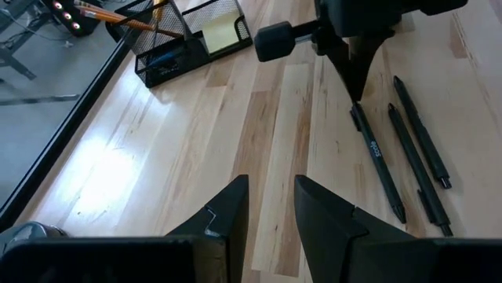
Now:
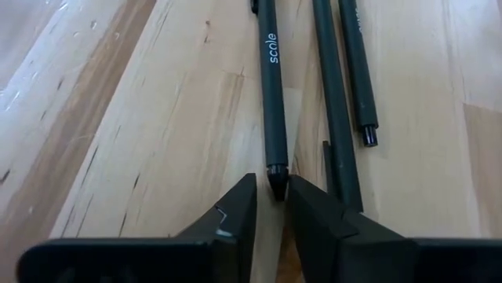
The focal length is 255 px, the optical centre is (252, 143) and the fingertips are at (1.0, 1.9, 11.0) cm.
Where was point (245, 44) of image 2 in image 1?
[359, 148]
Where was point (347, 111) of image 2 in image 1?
[427, 172]
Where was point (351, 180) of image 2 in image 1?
[439, 208]
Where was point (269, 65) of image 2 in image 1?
[376, 157]
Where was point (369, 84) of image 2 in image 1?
[437, 154]
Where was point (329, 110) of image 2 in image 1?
[414, 172]
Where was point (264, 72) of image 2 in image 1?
[374, 161]
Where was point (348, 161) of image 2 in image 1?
[434, 198]
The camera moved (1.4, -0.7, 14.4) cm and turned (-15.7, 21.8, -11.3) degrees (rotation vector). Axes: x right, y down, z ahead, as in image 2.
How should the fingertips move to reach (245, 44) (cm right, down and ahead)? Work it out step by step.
Match in image 1: (359, 148)
Lens distortion: small
Without the rotation = (359, 148) rotated by (15.7, -21.8, 11.3) degrees = (261, 89)
Disparity in y = 89 − 44 = 45 px
Pixels from centre = 89 − 143 = -54 px
Depth = (focal length × move down − pixels from centre × move ahead) / disparity = (255 × (-0.7) − (-54) × 14.4) / 45 = (-178.5 − (-777.6)) / 45 = 599.1 / 45 = 13.3 cm
Right of the camera = (x − centre x) × depth / focal length = (245 − 252) × 13.3 / 255 = -0.4 cm
Down from the camera = (y − centre y) × depth / focal length = (44 − 143) × 13.3 / 255 = -5.2 cm
From the fingertips = (right, down, depth) − fingertips = (-0.4, -5.2, 13.3) − (1.0, 1.9, 11.0) = (-1.4, -7.1, 2.3) cm
If I closed now, would that point be between the fingertips? no
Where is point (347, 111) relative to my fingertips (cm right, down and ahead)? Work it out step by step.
Match in image 1: (427, 172)
Lens distortion: small, but the shift is too small to rely on once the turn is undone
Estimated depth ≈ 11.9 cm
Right of the camera = (x − centre x) × depth / focal length = (347 − 252) × 11.9 / 255 = 4.4 cm
Down from the camera = (y − centre y) × depth / focal length = (111 − 143) × 11.9 / 255 = -1.5 cm
From the fingertips = (right, down, depth) − fingertips = (4.4, -1.5, 11.9) − (1.0, 1.9, 11.0) = (3.4, -3.4, 0.9) cm
If I closed now, would that point be between the fingertips? no
